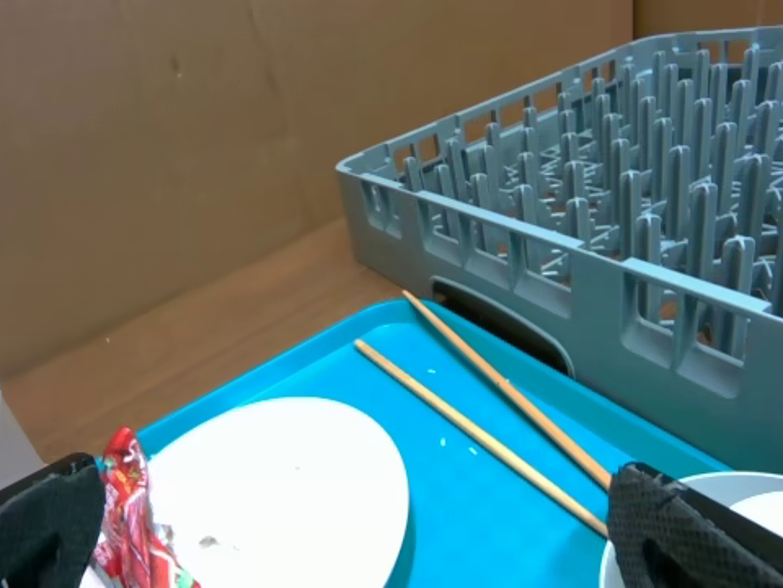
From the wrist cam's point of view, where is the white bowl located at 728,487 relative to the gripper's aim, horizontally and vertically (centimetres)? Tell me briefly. 14.9 cm right and 9.0 cm down in the gripper frame.
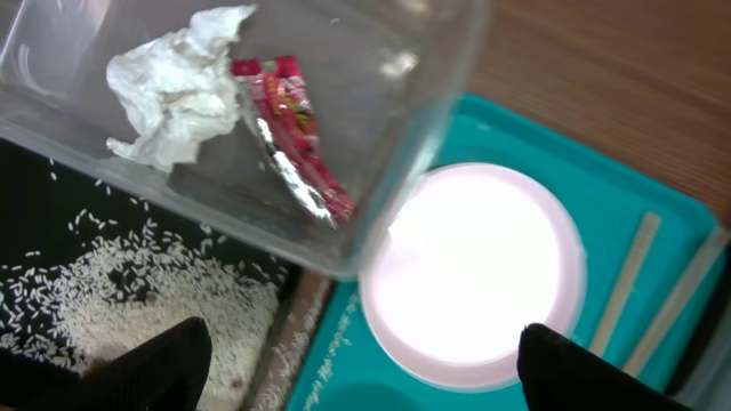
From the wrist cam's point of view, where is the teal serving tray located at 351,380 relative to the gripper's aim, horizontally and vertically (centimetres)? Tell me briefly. 1.2 cm left and 20.2 cm down in the gripper frame.
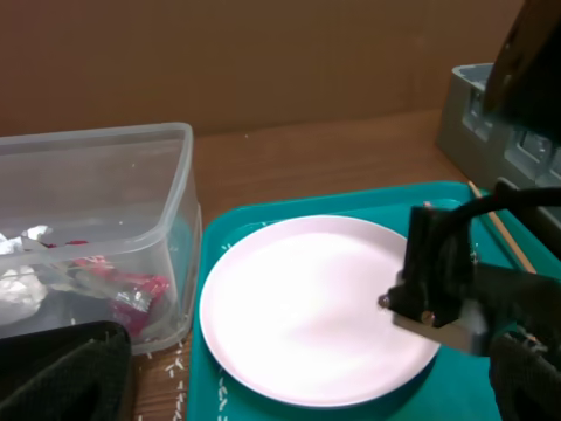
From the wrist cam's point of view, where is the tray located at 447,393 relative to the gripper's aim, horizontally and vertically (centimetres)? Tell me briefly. 8.7 cm right and 13.9 cm down in the gripper frame.
